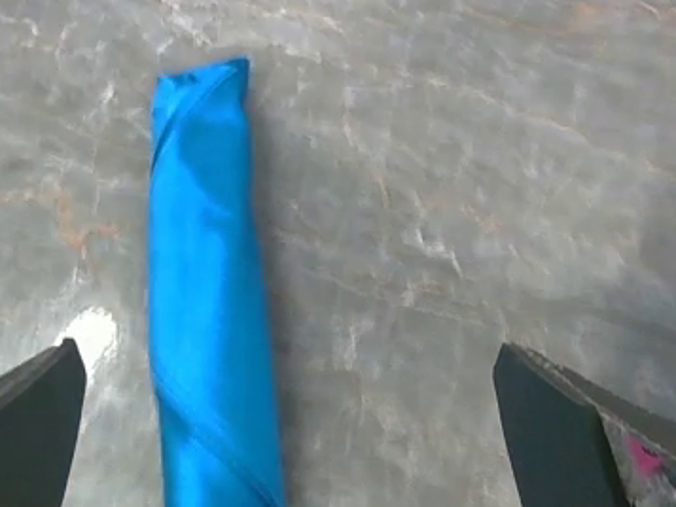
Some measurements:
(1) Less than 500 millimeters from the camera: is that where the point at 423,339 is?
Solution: yes
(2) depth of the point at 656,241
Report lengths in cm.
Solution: 39.7
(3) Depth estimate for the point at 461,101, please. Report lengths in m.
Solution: 0.409
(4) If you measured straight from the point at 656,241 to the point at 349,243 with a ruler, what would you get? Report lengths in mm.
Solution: 162
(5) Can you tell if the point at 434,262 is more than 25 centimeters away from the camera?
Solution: yes
